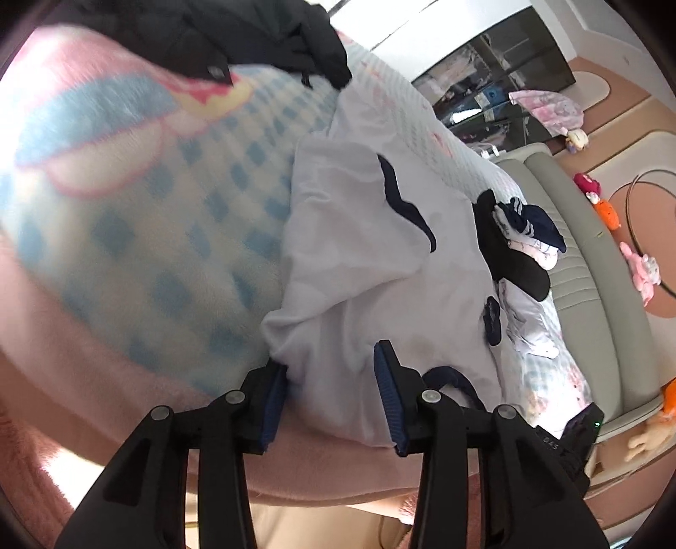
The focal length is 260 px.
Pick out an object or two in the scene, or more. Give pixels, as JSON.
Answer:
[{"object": "sofa", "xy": [592, 262]}, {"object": "black jacket", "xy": [237, 38]}]

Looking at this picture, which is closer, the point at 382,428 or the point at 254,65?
the point at 382,428

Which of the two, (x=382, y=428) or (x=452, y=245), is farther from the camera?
(x=452, y=245)

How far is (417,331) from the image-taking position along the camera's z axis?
6.96 inches

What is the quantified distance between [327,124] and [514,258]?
1.578 feet

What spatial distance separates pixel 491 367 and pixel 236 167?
303 millimetres

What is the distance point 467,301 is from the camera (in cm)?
26.0

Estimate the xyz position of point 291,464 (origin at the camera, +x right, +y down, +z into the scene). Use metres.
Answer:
(-0.018, 0.084, 0.097)

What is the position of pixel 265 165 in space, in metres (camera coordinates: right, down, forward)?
(-0.041, -0.071, 0.145)

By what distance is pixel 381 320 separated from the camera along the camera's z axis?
15.3cm

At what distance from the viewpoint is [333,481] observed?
0.11 meters

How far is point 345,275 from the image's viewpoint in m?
0.13

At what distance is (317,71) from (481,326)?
1.374 feet

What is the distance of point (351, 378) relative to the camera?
12.2cm

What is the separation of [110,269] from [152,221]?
0.02 metres

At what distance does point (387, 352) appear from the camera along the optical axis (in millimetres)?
105

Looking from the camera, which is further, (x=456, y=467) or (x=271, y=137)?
(x=271, y=137)

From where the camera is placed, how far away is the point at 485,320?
0.26 metres
